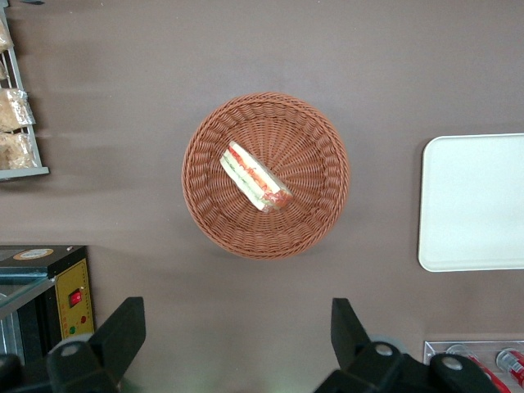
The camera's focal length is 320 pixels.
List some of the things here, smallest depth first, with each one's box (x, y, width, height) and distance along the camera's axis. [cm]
wrapped bread: [220, 141, 73, 71], 49.3 cm
wrapped bread: [0, 133, 38, 36], 56.6 cm
brown wicker basket: [182, 93, 168, 167], 58.2 cm
white tray: [418, 133, 106, 139], 61.1 cm
clear plastic organizer: [422, 341, 102, 52], 66.2 cm

